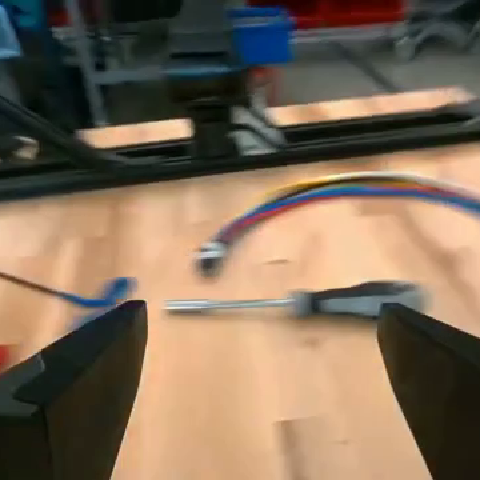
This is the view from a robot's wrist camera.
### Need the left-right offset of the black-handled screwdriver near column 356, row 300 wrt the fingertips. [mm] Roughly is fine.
right by 90

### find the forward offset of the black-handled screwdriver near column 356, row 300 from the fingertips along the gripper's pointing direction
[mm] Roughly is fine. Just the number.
195

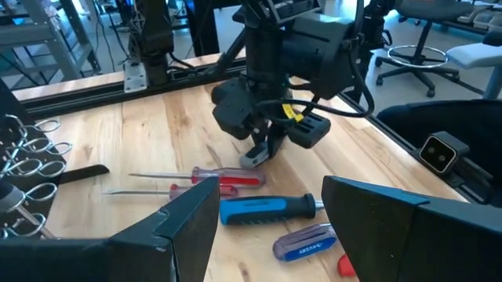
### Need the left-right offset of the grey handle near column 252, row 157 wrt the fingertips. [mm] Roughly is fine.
left by 11

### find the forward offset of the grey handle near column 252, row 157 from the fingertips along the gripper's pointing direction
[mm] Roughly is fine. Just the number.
266

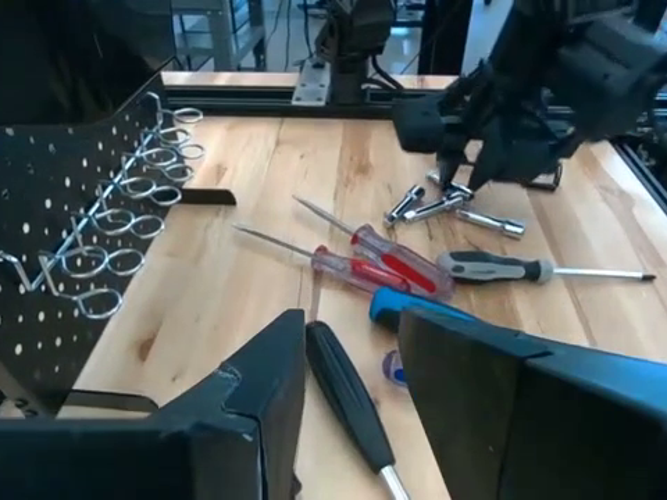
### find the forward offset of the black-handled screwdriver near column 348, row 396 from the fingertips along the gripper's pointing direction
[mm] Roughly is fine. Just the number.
162

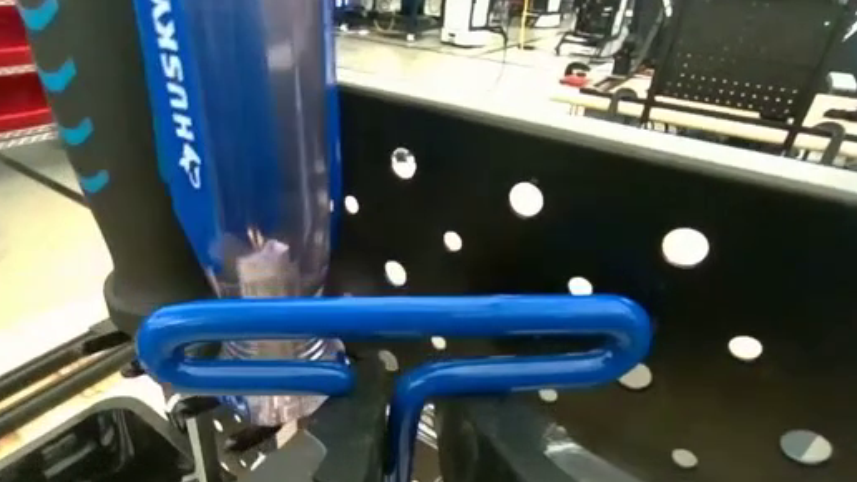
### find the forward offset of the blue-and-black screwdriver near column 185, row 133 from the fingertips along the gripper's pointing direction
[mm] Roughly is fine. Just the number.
21

